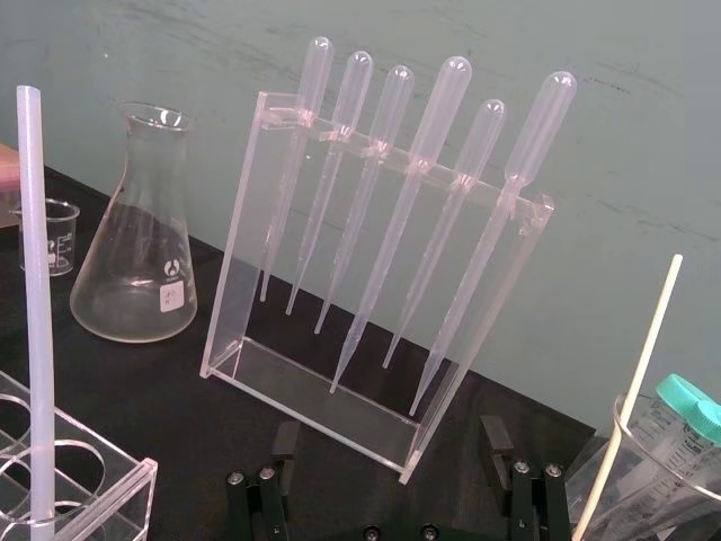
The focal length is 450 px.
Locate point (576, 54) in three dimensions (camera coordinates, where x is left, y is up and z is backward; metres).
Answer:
(-0.251, 0.265, -0.522)

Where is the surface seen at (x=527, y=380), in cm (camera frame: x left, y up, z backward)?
(-24.8, -15.7, -67.5)

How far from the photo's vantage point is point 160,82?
2.385 feet

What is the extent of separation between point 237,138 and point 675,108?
0.601 m

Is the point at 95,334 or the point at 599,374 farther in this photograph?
the point at 599,374

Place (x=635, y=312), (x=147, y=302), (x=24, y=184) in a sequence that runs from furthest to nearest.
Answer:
1. (x=635, y=312)
2. (x=147, y=302)
3. (x=24, y=184)

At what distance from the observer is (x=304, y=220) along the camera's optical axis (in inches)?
28.35

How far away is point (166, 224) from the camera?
291 mm

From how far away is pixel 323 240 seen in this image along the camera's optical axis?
689 mm

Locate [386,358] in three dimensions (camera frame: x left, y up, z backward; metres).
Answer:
(-0.018, -0.068, -0.370)

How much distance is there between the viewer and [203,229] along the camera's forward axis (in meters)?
0.797

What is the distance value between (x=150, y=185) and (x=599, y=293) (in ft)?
1.843

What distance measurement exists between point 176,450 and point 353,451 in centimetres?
10.8

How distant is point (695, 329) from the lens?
57.1cm

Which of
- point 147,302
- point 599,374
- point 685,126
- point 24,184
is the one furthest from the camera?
point 599,374

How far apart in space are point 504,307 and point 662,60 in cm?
35.3

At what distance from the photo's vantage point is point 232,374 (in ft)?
1.025

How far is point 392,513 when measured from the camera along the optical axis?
0.259 metres

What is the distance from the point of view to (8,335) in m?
0.287

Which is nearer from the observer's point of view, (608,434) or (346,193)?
(608,434)

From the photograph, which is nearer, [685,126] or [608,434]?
[608,434]

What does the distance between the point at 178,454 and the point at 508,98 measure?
53.7 centimetres

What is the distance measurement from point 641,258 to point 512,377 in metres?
0.248
